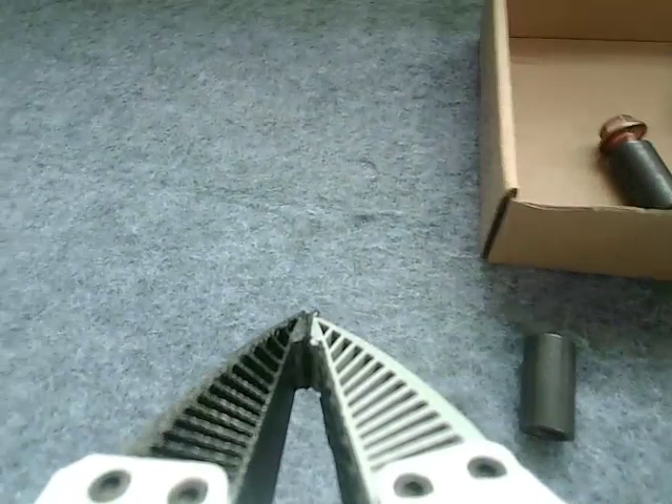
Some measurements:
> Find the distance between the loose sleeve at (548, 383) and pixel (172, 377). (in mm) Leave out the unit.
147
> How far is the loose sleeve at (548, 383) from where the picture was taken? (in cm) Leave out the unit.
16.8
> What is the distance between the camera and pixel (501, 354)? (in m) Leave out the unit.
0.189
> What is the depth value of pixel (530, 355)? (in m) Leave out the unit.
0.177
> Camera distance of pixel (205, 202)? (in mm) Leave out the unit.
244
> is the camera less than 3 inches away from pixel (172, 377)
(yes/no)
no
